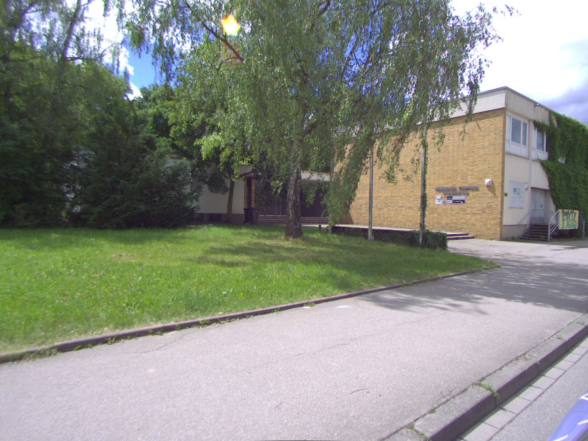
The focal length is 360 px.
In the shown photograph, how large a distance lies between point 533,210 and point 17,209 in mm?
27174

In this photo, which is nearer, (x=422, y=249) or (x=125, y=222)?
(x=422, y=249)

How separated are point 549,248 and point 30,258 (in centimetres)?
1814

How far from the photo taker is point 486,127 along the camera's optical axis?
20.8m

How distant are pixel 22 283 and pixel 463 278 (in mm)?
7957

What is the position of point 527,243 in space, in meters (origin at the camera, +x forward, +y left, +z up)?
(17.82, -11.55, -1.09)

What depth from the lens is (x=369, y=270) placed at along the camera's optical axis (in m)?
7.66

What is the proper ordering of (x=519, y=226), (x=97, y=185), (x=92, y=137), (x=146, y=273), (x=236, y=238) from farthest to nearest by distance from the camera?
(x=519, y=226)
(x=92, y=137)
(x=97, y=185)
(x=236, y=238)
(x=146, y=273)

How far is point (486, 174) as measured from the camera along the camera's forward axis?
68.0 feet

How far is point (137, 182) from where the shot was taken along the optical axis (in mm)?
15428

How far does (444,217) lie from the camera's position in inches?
902

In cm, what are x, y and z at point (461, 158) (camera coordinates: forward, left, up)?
(2192, -1019, 364)

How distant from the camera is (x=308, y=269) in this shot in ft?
24.1

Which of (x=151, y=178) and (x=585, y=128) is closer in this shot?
(x=151, y=178)

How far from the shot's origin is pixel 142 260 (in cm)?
799

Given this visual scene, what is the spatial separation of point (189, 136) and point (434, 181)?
51.2 ft

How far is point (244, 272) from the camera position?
671 centimetres

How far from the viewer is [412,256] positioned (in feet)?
33.9

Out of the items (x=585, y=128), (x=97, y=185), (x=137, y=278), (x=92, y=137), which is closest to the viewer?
(x=137, y=278)

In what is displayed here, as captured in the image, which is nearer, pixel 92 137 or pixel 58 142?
pixel 58 142

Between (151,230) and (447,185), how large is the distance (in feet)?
57.2

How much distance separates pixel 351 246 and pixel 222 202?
13.9 metres

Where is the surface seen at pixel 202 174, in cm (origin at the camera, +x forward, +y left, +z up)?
(1996, 498, 243)
